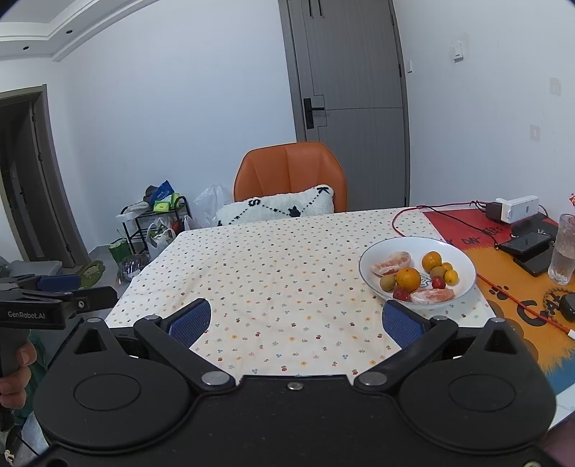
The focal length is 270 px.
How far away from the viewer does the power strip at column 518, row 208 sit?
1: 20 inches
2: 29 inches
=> 1: 20 inches
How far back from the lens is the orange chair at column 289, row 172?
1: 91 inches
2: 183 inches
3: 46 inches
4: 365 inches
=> 3: 46 inches
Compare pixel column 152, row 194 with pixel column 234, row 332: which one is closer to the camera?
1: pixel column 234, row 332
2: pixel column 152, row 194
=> 1: pixel column 234, row 332
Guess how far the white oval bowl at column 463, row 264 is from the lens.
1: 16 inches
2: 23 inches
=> 1: 16 inches
